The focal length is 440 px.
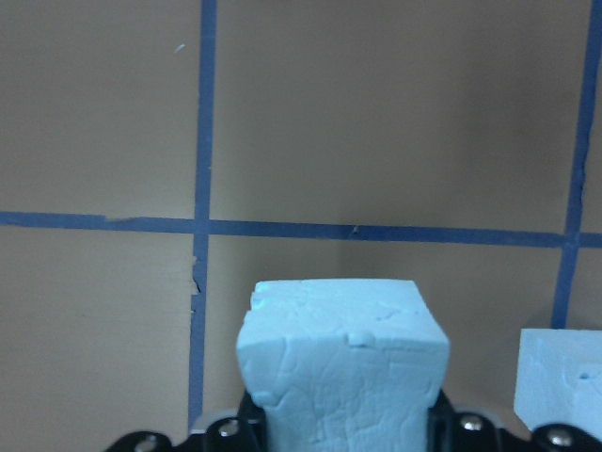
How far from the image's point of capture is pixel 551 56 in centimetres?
27.2

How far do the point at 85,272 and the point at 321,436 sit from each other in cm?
22.8

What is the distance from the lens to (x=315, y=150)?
0.924ft

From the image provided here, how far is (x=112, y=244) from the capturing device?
29.2 cm

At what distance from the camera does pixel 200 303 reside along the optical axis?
0.294 m

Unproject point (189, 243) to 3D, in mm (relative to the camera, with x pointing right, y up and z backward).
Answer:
(-76, -10, -290)

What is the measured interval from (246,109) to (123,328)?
0.169 meters

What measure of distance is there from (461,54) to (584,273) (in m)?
0.164

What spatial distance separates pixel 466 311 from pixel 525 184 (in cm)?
9.1

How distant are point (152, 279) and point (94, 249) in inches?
1.72

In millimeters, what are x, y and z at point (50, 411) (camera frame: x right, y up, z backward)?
(-178, -128, -305)

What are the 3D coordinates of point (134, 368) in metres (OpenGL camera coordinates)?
(-0.116, -0.097, -0.300)

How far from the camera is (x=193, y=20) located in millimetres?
276

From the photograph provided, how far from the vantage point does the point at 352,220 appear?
286mm

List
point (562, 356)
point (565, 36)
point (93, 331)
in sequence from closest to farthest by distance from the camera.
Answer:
1. point (562, 356)
2. point (565, 36)
3. point (93, 331)

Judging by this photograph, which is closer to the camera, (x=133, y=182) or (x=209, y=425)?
(x=209, y=425)

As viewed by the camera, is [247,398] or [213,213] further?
[213,213]

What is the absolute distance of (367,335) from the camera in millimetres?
124

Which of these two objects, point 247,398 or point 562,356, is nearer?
point 247,398

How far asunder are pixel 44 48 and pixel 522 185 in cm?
32.0

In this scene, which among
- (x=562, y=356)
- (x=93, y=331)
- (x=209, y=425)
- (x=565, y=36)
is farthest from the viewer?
(x=93, y=331)

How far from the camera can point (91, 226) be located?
0.291 meters

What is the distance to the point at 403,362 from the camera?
0.406 ft
